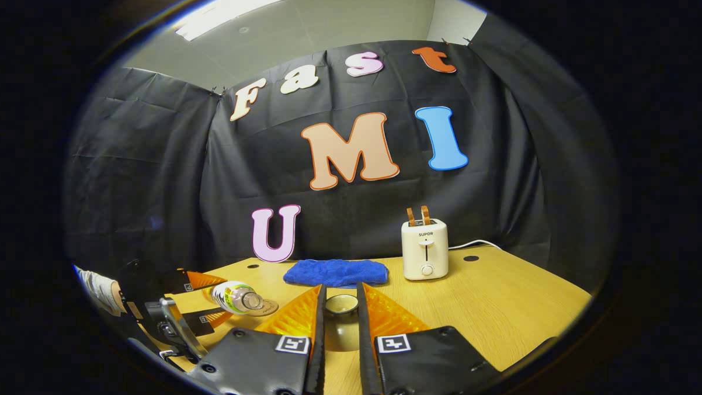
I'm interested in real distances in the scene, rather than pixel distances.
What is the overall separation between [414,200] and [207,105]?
1.574 meters

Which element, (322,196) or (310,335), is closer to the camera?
(310,335)

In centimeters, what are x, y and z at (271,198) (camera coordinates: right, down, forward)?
(-36.5, 0.5, 80.4)

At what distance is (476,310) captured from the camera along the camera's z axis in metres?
0.226

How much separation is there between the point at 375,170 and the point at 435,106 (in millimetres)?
419

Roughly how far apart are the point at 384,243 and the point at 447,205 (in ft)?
0.970

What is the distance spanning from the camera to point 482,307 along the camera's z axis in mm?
228

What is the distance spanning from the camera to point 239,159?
0.873 metres

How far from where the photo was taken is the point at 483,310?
21.7 cm

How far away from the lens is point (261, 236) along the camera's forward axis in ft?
2.531

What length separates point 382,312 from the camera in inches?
3.44

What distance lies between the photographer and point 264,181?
821 mm

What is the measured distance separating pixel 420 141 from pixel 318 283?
66.4cm

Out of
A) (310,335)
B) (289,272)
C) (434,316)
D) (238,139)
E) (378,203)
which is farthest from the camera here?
(238,139)

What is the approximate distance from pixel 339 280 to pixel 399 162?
20.23 inches

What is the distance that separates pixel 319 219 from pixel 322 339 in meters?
0.708

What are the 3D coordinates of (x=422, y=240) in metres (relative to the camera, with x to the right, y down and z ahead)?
(0.175, 0.117, 0.422)

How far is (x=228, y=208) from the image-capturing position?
2.809 ft

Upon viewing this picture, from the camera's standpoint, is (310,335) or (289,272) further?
(289,272)

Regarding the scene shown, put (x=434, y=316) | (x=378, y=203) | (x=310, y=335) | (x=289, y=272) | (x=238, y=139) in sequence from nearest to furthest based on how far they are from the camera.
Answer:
(x=310, y=335)
(x=434, y=316)
(x=289, y=272)
(x=378, y=203)
(x=238, y=139)

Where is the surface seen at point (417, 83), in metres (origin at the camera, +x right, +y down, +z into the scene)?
(0.304, -0.586, 0.665)

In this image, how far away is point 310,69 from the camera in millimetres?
855

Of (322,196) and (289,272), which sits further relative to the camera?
(322,196)
